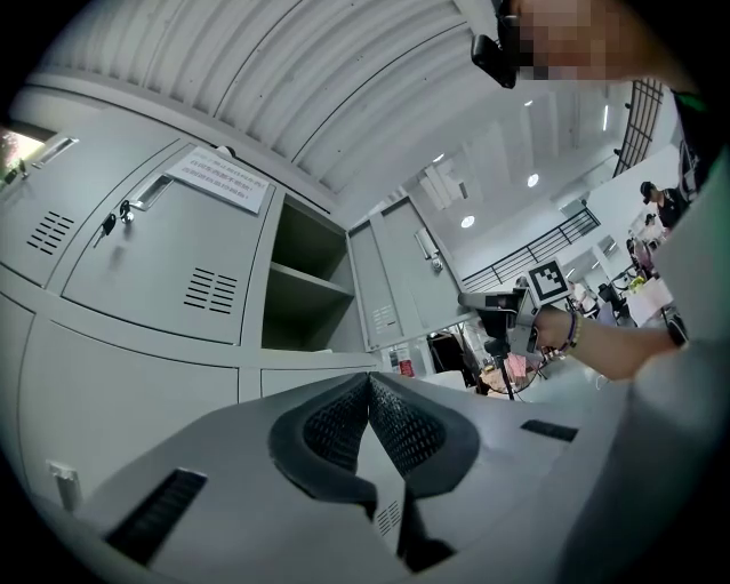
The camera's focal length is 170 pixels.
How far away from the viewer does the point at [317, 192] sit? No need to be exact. The point at [317, 192] has a depth from the camera of 1306 mm.
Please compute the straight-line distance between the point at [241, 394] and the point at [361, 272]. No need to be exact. In the real scene, the point at [241, 394] and the point at [361, 272] are separated by 417 mm, point to point.
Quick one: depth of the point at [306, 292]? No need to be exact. The depth at the point at [306, 292] is 474 mm.
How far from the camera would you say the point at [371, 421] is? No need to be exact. The depth of the point at [371, 421] is 97 mm.
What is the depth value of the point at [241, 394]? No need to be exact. The point at [241, 394] has a depth from the camera of 175 mm.
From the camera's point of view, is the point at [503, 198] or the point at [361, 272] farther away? Comparing how far the point at [361, 272] and the point at [503, 198] are from the camera, the farther is the point at [503, 198].
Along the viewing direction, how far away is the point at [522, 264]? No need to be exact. The camera is separated from the point at [522, 264] by 4685 mm.
